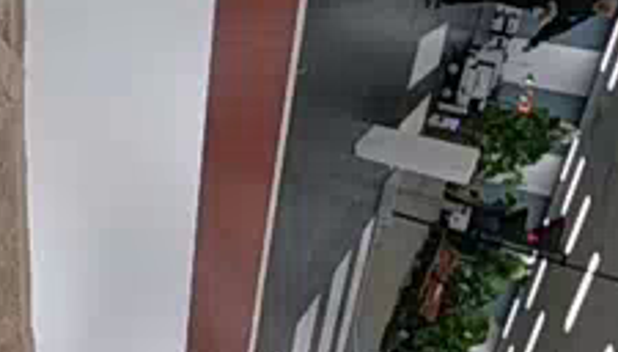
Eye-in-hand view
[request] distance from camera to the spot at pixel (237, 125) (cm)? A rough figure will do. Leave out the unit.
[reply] 260
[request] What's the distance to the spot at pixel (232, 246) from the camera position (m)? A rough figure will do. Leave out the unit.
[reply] 2.92
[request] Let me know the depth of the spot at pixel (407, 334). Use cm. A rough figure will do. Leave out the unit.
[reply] 1086
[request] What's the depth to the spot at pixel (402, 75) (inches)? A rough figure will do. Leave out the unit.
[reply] 234
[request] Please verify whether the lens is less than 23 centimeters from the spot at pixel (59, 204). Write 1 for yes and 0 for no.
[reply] 0
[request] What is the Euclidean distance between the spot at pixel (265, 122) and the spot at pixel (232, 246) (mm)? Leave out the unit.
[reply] 628
